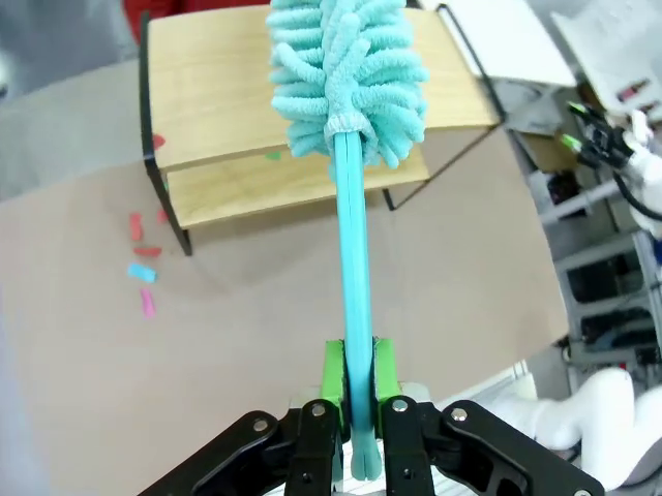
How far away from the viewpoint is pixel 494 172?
843mm

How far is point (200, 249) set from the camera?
627 millimetres

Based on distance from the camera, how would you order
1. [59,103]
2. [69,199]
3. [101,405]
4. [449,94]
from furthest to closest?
[59,103]
[69,199]
[101,405]
[449,94]

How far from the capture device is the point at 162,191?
0.346 metres

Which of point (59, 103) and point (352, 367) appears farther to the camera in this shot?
point (59, 103)

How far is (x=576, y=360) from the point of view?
1.778 meters

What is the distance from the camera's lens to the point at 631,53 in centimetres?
117.0

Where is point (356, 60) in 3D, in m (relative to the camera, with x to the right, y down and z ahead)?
(0.007, -0.067, 0.118)

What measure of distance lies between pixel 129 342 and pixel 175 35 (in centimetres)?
48.0

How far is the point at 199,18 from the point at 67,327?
1.755ft

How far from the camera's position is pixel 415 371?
681 mm

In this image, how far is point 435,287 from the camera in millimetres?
731

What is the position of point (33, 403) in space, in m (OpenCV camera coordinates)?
(-0.541, 0.267, 0.476)

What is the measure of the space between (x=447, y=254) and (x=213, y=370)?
504mm

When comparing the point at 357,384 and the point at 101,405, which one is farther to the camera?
the point at 101,405

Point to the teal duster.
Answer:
(345, 71)

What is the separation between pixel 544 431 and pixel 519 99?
1.964m

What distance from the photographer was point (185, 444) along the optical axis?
54.4cm
